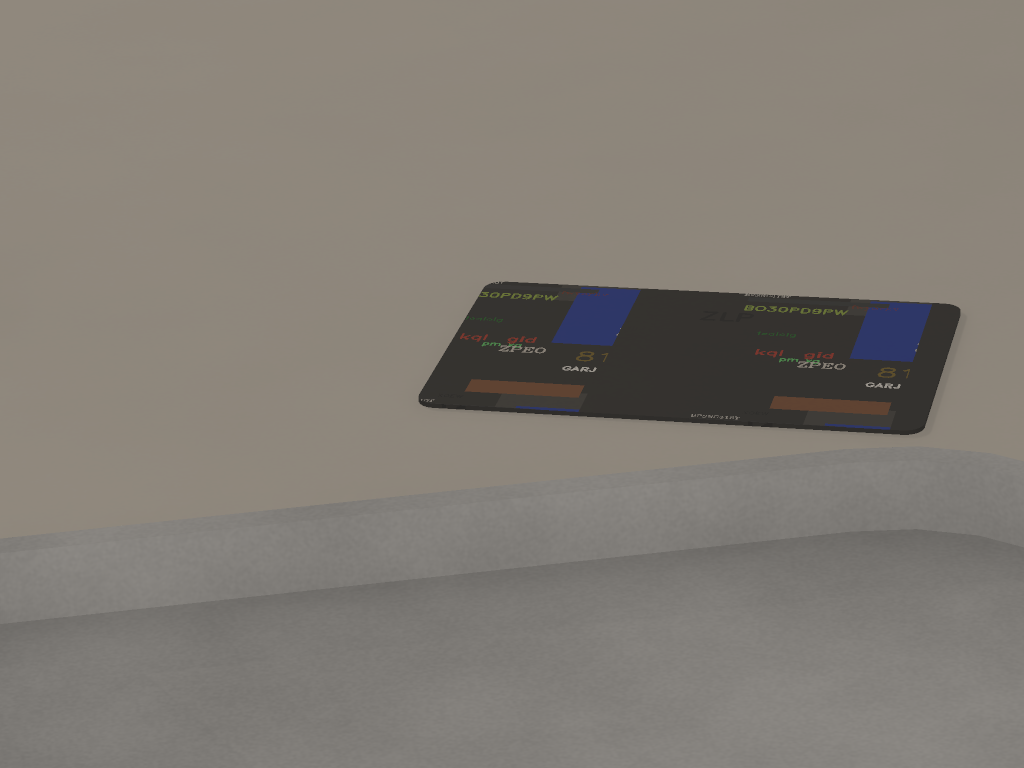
Query: How much distance separates the camera from pixel 846,258? (Unit: millimeters) No need to be exact.
Result: 718 mm
Query: Give me the depth of the card @ 697,357. (Unit: millimeters) No need to be exact.
Result: 678 mm
Query: Could you estimate how far pixel 346,311 is from the camera? (Unit: millimeters) No need to be exact.
Result: 705 mm
